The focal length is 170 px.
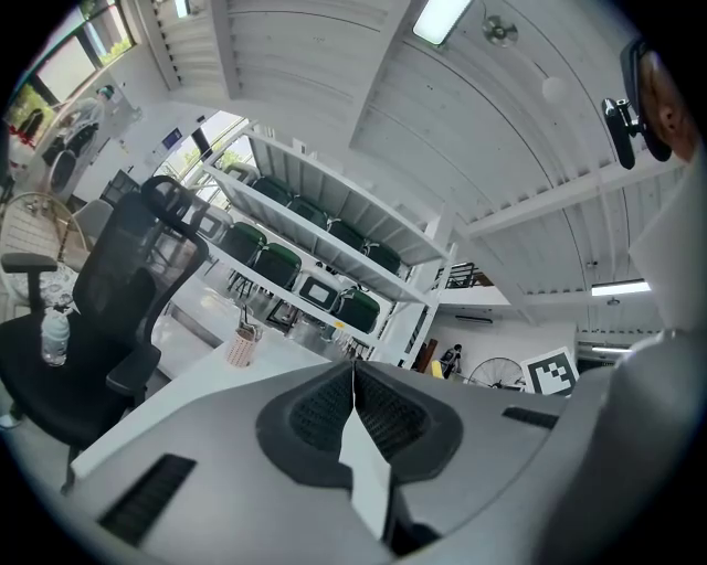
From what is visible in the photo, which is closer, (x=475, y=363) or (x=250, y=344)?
(x=250, y=344)

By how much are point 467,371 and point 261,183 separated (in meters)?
5.999

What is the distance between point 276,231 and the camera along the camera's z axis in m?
1.499

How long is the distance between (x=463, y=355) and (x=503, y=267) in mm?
3285

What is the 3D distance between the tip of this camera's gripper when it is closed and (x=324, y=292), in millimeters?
1056

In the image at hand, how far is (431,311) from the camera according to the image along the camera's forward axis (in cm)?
121.8

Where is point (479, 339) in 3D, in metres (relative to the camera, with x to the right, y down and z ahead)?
(3.770, 1.740, 4.233)

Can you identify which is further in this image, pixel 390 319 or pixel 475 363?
pixel 475 363

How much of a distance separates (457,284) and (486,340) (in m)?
2.081

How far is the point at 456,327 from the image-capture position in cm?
521.2

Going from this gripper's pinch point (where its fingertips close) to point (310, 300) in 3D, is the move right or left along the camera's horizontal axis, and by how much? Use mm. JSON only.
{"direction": "left", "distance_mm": 308}

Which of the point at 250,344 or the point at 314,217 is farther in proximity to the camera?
the point at 314,217

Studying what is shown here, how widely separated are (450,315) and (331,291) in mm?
6021

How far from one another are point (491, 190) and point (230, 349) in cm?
260.9

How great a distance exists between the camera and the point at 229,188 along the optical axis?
1062 mm

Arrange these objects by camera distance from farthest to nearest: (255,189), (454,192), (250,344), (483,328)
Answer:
(483,328), (454,192), (255,189), (250,344)

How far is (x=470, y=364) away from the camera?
4.065m

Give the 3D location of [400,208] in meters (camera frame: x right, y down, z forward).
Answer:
(0.877, -1.440, 3.032)

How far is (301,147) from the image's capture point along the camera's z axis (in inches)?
183.90

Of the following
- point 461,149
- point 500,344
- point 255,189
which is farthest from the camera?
point 500,344

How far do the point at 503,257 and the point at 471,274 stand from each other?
8.697ft

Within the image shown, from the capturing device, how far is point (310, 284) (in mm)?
1111

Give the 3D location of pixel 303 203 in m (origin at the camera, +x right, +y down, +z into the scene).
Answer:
(-0.376, -0.569, 1.118)

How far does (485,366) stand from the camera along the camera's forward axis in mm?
2297

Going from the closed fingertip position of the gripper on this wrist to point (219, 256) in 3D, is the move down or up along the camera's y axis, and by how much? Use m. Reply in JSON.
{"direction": "up", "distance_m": 0.206}

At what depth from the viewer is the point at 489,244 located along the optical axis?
2240 millimetres

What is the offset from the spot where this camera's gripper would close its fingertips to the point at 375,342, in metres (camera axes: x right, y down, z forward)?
(0.121, 0.342, 0.935)
